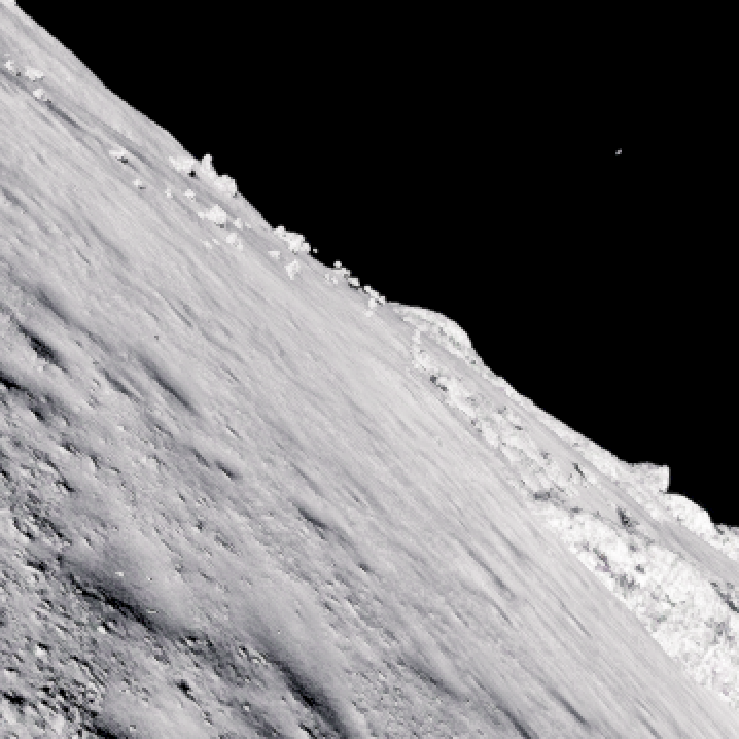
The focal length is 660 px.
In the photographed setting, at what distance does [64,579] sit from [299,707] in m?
1.96

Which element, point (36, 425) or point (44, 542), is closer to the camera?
point (44, 542)

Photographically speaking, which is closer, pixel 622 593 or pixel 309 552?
pixel 309 552

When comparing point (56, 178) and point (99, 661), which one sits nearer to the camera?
point (99, 661)

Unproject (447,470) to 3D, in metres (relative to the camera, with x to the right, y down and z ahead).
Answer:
(1.88, 2.51, 16.55)

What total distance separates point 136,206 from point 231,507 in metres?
10.1

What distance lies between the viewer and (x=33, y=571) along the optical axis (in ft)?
12.1

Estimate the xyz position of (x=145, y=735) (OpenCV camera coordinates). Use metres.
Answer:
(-1.18, 1.91, 3.37)

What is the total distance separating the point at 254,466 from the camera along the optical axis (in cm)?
786

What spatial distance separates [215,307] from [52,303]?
5.49 metres

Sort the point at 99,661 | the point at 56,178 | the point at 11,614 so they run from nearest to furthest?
the point at 11,614
the point at 99,661
the point at 56,178

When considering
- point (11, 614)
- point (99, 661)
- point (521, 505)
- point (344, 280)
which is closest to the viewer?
point (11, 614)

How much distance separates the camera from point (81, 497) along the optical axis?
4.64m

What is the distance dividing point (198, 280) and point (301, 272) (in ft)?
32.4

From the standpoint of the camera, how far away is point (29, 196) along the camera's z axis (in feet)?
31.4

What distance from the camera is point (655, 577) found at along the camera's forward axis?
20062mm

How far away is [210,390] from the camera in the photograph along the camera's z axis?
8.85 meters

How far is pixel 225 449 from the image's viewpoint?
7.59m

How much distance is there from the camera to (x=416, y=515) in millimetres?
11902

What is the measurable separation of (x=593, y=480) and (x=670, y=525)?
37.1 ft

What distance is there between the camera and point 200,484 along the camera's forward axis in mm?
6368

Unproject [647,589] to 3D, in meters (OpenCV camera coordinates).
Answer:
(8.09, 6.48, 19.97)

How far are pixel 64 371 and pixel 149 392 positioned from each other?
4.26ft
